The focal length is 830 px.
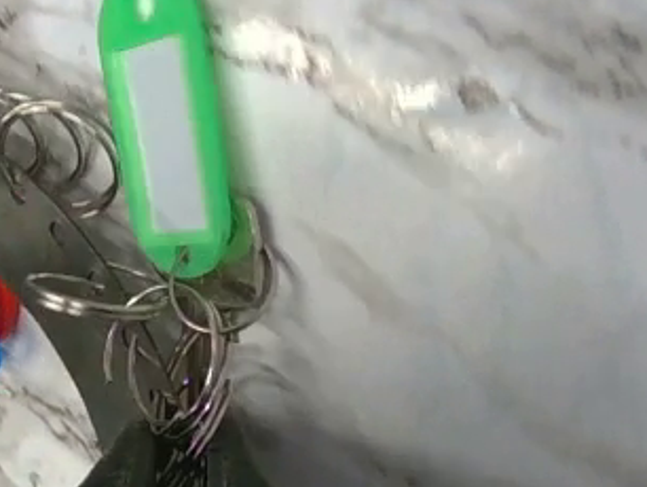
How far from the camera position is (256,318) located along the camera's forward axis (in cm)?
13.7

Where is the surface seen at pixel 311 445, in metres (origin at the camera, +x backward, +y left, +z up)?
(-0.138, 0.002, -0.034)

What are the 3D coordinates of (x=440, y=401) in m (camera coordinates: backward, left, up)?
(-0.124, -0.017, -0.023)

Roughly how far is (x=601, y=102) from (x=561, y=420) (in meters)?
0.04

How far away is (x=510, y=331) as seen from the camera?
0.12m

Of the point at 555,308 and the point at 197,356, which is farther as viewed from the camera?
the point at 197,356

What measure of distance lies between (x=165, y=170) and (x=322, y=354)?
3.8cm

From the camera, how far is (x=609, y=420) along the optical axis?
11.2 cm

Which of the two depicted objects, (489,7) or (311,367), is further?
(311,367)

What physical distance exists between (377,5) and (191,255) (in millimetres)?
47

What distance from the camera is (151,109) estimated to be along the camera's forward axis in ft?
0.42

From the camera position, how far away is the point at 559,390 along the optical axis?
0.11 m

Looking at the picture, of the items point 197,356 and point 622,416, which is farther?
point 197,356

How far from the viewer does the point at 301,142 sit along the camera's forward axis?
125 mm

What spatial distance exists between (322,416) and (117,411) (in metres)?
0.05

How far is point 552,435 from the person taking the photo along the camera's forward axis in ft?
0.38

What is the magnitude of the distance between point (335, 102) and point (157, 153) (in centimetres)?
3.0

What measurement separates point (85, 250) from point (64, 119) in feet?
0.08

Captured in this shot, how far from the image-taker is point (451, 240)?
0.12 m

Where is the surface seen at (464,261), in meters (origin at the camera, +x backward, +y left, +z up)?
(-0.116, -0.019, -0.003)

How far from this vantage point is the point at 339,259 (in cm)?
12.6
